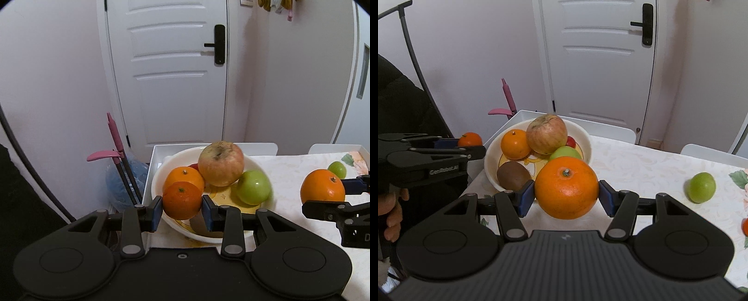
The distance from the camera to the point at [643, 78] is 100.5 centimeters.
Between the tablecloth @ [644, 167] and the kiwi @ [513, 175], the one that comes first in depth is the kiwi.
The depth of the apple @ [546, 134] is 26.5 centimeters.
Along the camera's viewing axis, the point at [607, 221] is 22.7 centimeters out.
